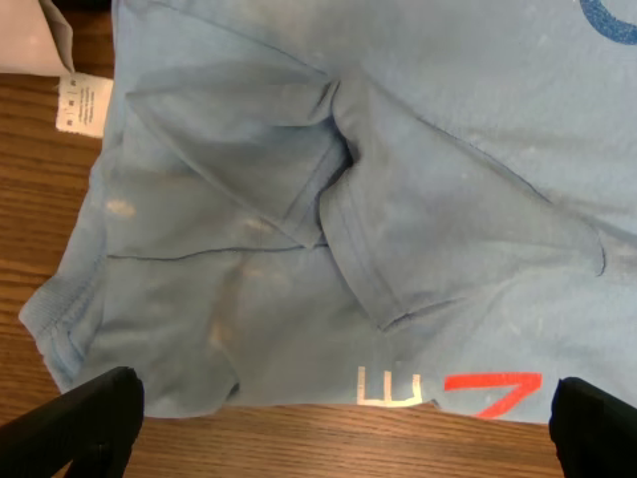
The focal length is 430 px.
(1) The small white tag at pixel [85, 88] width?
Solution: 2.2 centimeters
